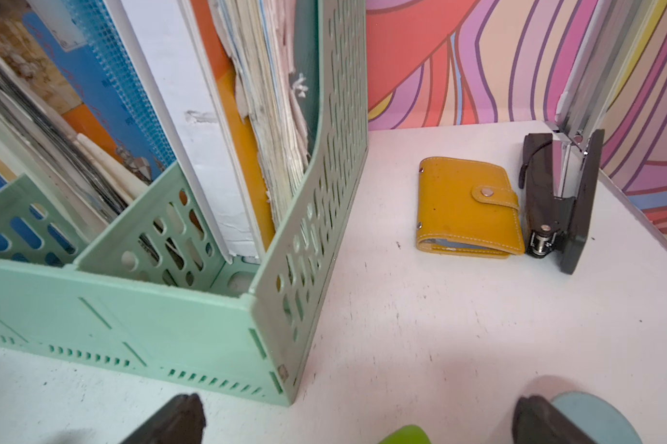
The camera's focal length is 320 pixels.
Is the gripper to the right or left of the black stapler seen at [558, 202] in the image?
left
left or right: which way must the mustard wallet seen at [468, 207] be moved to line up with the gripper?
left
